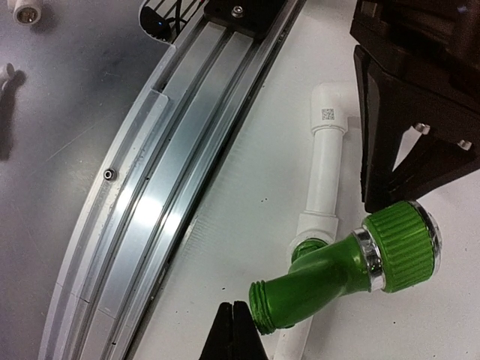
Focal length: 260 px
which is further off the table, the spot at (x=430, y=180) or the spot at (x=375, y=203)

spot at (x=430, y=180)

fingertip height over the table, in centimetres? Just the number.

12.7

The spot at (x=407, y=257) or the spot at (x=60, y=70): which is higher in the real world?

spot at (x=407, y=257)

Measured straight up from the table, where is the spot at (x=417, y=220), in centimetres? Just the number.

15.1

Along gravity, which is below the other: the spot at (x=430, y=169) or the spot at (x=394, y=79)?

spot at (x=430, y=169)

